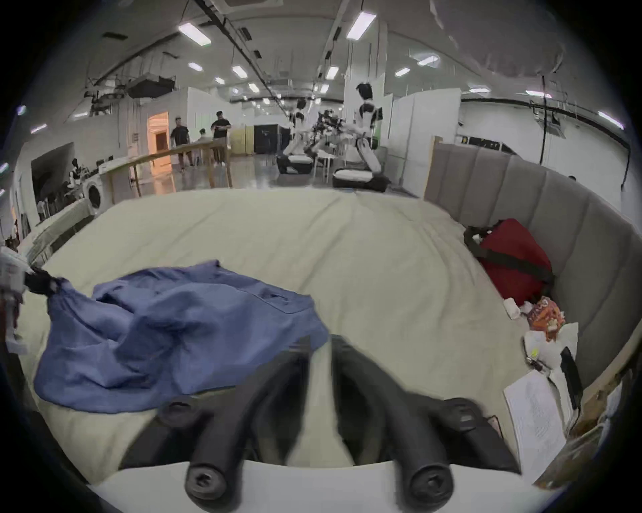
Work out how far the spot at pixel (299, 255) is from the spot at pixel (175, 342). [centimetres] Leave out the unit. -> 28.3
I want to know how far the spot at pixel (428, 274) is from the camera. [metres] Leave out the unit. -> 0.372
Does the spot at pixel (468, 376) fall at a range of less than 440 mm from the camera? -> Yes
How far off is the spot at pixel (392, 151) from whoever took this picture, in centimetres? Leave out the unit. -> 302.4
